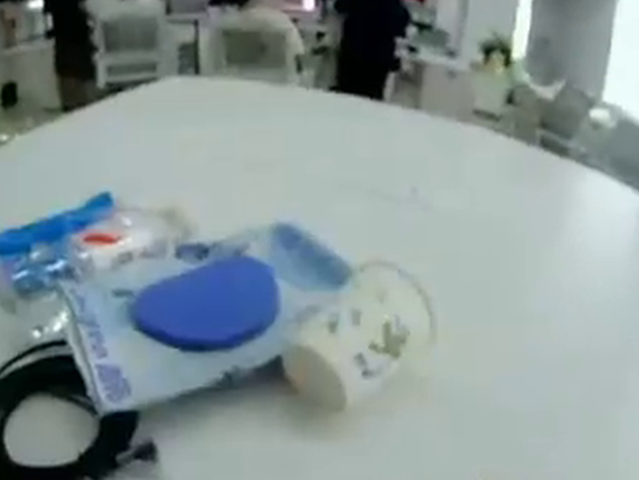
How far is the point at (530, 152) from me, looking through this camera (inches)? -> about 36.2 inches
Please report the distance between the lens and the point at (58, 86). Report lengths in inches. -> about 116.8 inches
Tell me the distance from the viewpoint to the point at (144, 347). Report lengths in inches. -> about 9.2 inches
What's nearer the camera in this picture, the point at (94, 385) or the point at (24, 204)? -> the point at (94, 385)
